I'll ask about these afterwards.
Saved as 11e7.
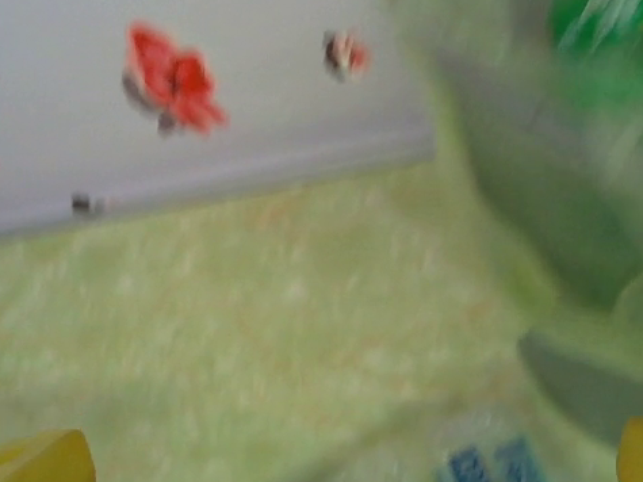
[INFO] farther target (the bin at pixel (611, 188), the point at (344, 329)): the point at (344, 329)
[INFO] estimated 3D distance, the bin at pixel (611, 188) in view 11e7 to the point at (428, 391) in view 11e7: 0.28 m
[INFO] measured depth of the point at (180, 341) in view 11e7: 0.46 m
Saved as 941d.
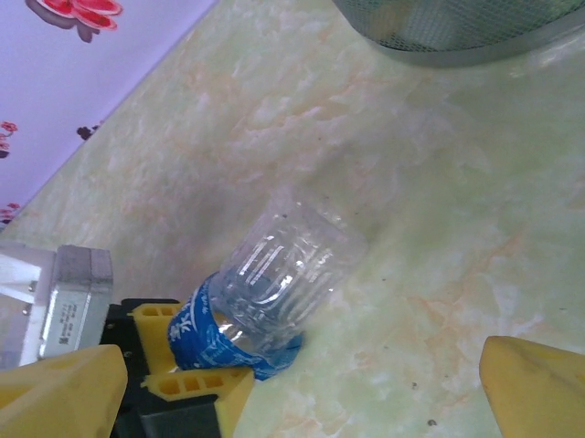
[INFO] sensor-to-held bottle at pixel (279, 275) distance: 0.20 m
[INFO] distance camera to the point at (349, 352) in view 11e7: 0.40 m
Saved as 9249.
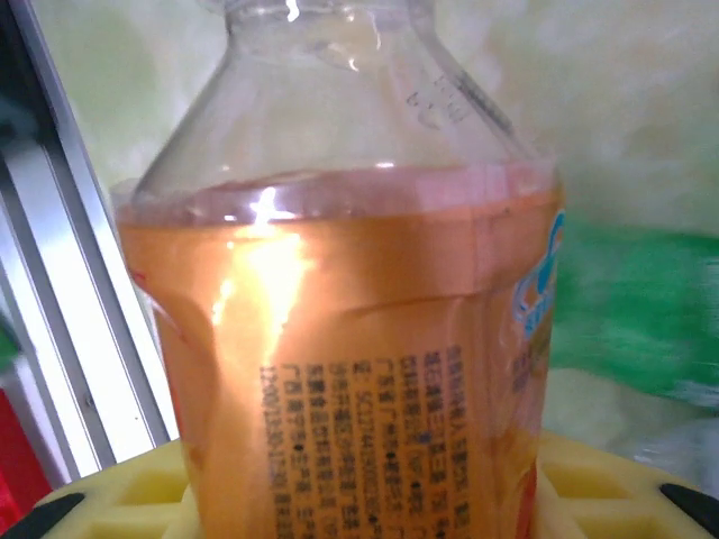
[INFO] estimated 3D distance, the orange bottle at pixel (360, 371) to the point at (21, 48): 0.25 m
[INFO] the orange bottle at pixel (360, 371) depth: 0.05 m
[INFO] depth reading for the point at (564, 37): 0.19 m
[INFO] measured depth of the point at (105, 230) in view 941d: 0.44 m
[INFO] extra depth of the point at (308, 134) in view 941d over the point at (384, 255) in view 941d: 0.06 m
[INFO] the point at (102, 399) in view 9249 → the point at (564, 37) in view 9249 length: 0.27 m
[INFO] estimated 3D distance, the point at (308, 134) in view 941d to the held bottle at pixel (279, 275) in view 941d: 0.12 m
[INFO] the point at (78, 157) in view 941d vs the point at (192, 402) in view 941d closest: the point at (192, 402) in view 941d
